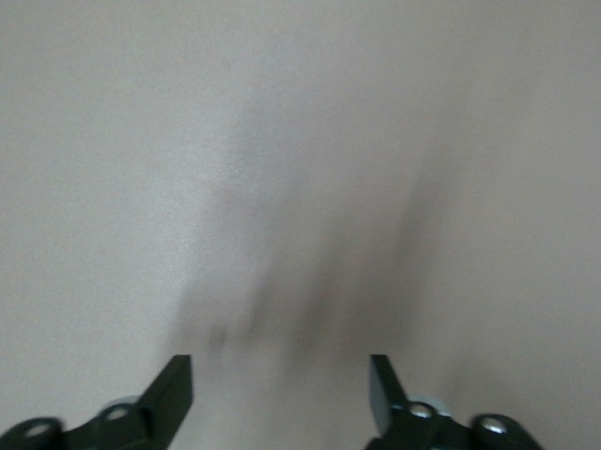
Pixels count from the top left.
**I'd like the distance from the camera to the spot at (213, 375). Use centimetres. Leave out the unit.**
19.7

**How far off is the spot at (391, 144) from whoever took this picture? Use centimetres. Leave out the unit.**
19.8

**Along the viewing direction, how far away is the spot at (355, 159)? Use centimetres. Leave out the unit.**
19.7

**Estimate the distance from the camera to the spot at (312, 397). Use centimetres. Leave out the unit.**
20.2

**how far away is the spot at (164, 14) from the camera in this shot
Use centimetres. Leave out the unit.**
18.5

**What's the camera depth reading for the spot at (324, 71)? Use centimetres. Leave out the unit.**
19.3

